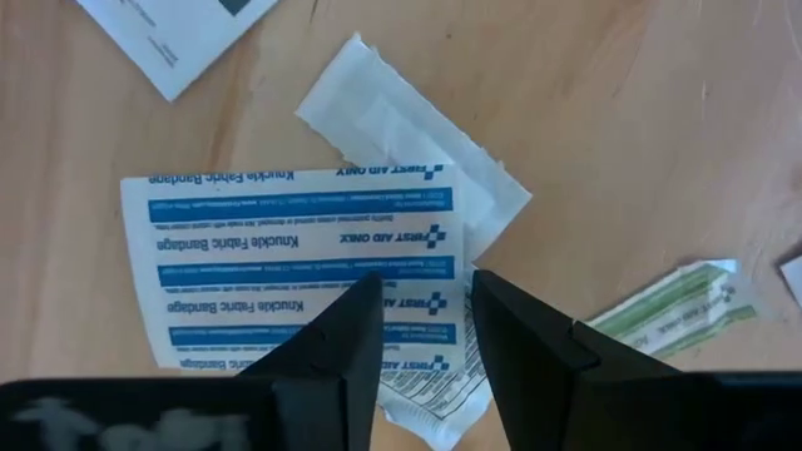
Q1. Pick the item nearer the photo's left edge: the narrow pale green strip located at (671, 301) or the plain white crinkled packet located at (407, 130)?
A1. The plain white crinkled packet

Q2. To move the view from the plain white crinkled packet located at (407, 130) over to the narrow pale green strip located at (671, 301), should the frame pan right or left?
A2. Right

